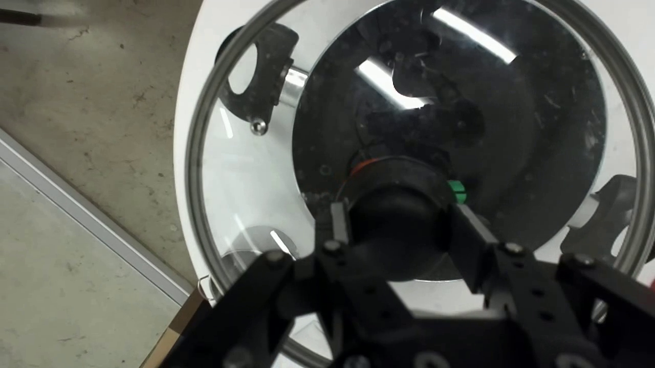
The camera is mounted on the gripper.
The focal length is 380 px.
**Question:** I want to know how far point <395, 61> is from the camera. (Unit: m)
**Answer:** It's 0.199 metres away.

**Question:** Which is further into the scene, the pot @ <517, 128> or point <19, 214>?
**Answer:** Point <19, 214> is more distant.

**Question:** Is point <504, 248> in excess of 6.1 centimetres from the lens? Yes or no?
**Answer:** Yes

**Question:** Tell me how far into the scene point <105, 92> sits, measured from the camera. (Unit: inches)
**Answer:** Roughly 47.5 inches.

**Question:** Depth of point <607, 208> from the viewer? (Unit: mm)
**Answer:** Looks like 202 millimetres.

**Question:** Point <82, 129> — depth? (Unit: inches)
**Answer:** Its depth is about 49.8 inches.

